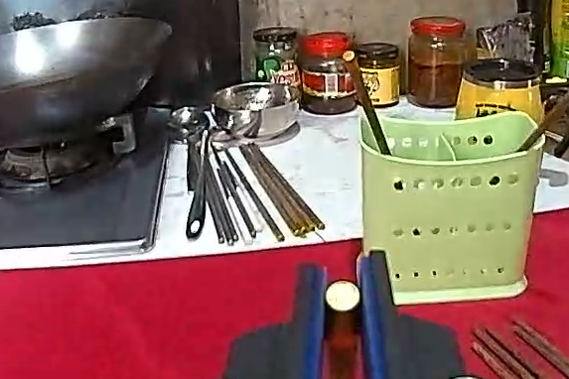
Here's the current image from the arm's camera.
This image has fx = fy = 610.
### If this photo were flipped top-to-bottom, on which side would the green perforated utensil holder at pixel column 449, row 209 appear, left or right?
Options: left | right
right

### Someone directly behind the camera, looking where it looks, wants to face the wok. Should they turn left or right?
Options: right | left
left

